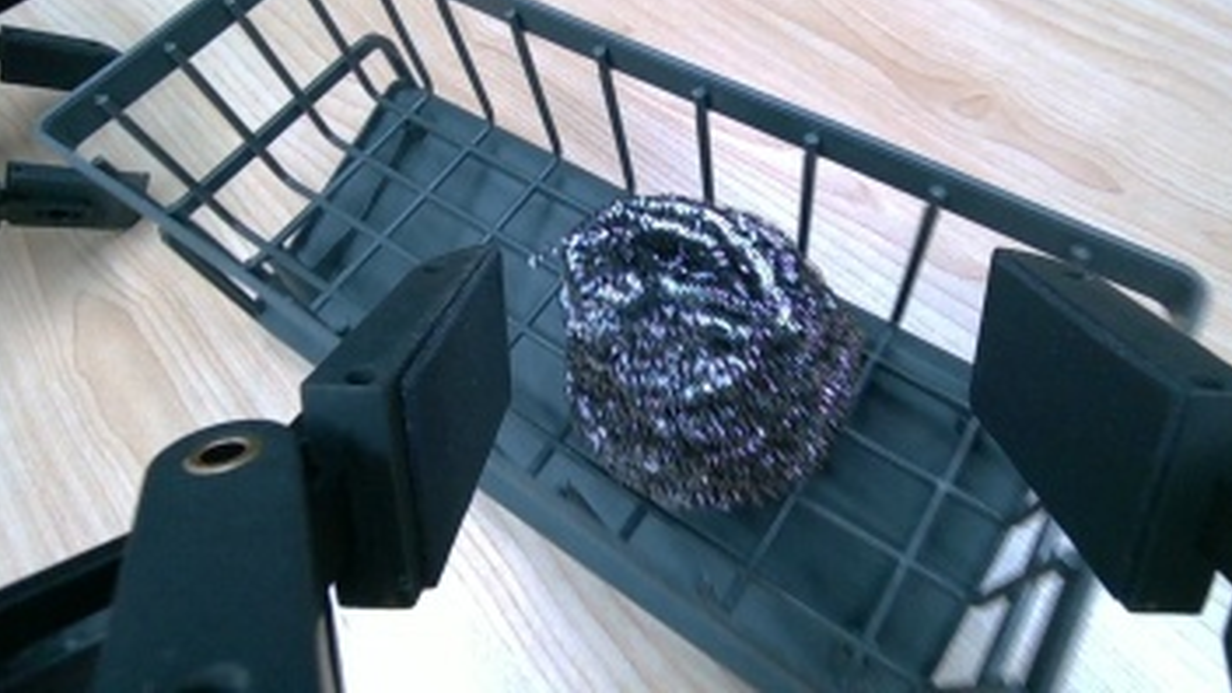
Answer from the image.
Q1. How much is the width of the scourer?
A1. About 5.7 centimeters

